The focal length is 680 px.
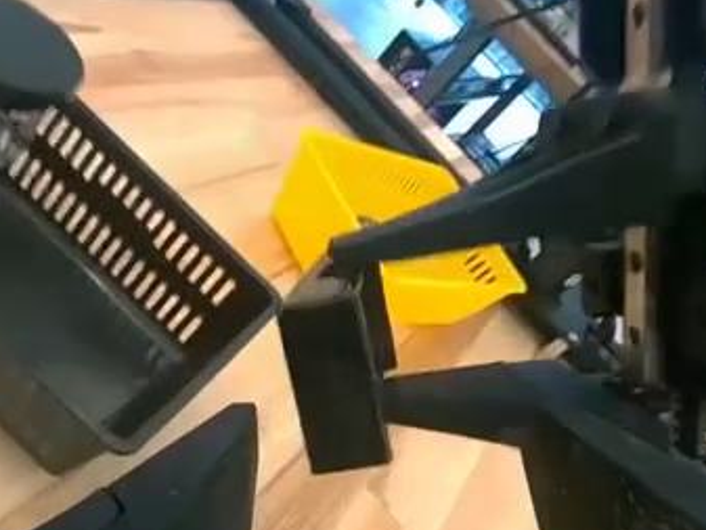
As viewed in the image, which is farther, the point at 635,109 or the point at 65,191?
the point at 65,191

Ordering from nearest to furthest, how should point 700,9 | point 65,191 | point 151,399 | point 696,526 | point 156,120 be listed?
point 696,526, point 700,9, point 151,399, point 65,191, point 156,120

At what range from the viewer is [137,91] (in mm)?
420

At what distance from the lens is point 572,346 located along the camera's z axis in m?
0.553

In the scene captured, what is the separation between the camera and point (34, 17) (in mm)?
212

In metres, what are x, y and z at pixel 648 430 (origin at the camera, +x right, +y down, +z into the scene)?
(0.071, 0.040, 0.163)

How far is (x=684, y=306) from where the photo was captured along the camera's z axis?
6.53 inches

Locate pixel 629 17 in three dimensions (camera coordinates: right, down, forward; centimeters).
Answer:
(6.8, -6.1, 17.2)

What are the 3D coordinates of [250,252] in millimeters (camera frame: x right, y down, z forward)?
(-59, -7, 386)

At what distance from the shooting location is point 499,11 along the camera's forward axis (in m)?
1.775

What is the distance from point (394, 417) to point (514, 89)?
2.839 metres

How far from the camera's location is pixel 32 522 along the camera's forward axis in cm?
21.2

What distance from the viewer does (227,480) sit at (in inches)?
3.19

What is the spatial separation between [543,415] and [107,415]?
201 millimetres

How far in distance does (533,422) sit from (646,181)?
0.242ft

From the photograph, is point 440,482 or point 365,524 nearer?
point 365,524

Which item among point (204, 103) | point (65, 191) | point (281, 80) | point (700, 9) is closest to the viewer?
point (700, 9)

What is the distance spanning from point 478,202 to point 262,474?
7.01 inches

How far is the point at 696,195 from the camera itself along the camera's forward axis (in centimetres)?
15.8

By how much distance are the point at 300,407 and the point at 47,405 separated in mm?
108

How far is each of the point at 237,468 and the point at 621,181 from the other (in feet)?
0.356

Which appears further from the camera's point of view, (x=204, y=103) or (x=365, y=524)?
(x=204, y=103)

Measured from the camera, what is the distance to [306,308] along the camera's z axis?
0.125 metres
